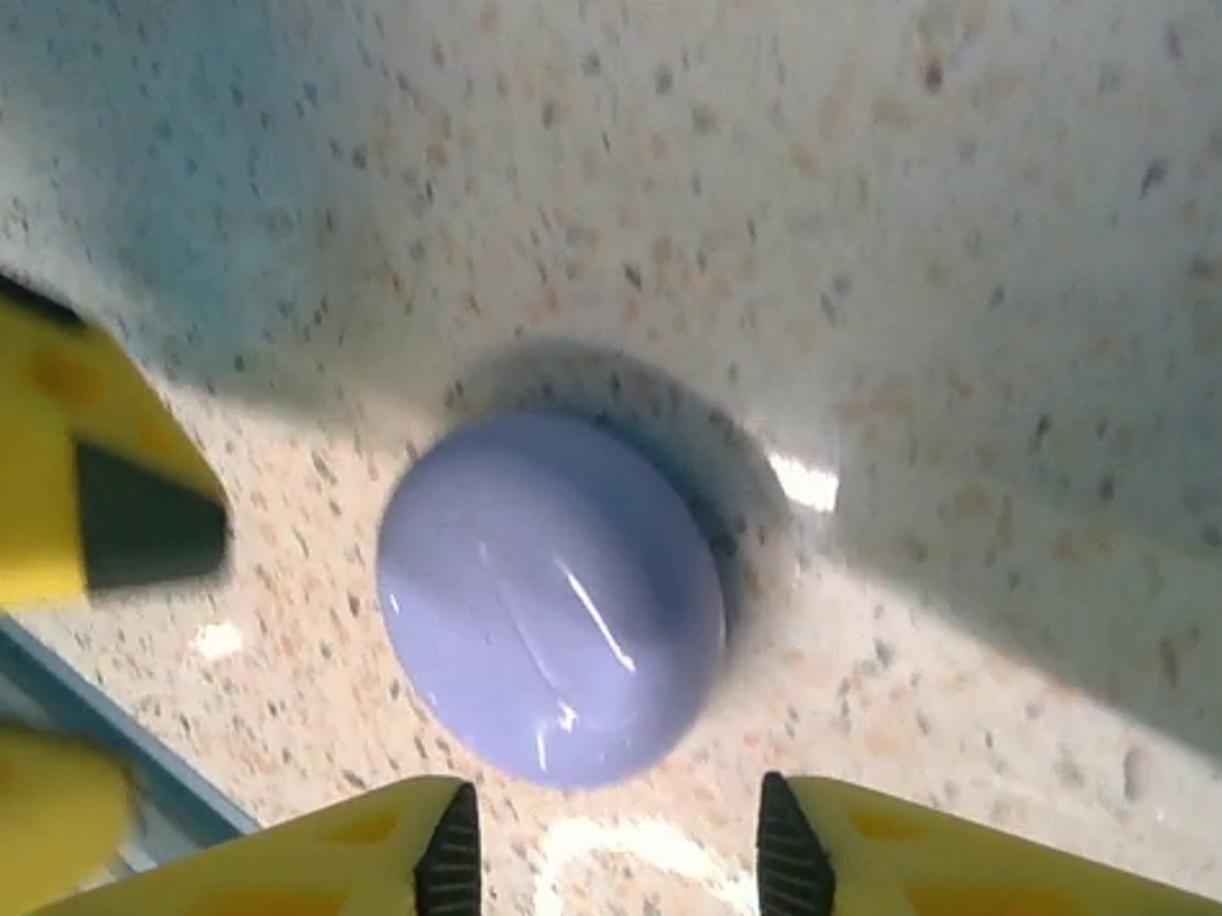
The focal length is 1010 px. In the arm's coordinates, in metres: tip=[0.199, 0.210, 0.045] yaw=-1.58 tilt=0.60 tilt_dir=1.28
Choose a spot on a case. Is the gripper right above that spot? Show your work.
Case: at (549, 595)
Spot straight below the gripper: (791, 650)
Offset right in the picture ≈ -0.022 m
Offset up in the picture ≈ 0.010 m
Picture right, in the arm's axes = (cos(yaw), sin(yaw)) = (cos(-1.58), sin(-1.58)) = (-0.009, -1.000)
Picture up, in the arm's axes = (-sin(yaw), cos(yaw)) = (1.000, -0.009)
Move = offset right × picture right + offset up × picture up = -0.022 × (-0.009, -1.000) + 0.010 × (1.000, -0.009) = (0.010, 0.022) m
New position = tip + move = (0.199, 0.210) + (0.010, 0.022) = (0.209, 0.232) m
Distance to move = √(0.010² + 0.022²) = 0.024 m
Lined up (within 0.02 m)? 0.024 ≥ 0.02, so no
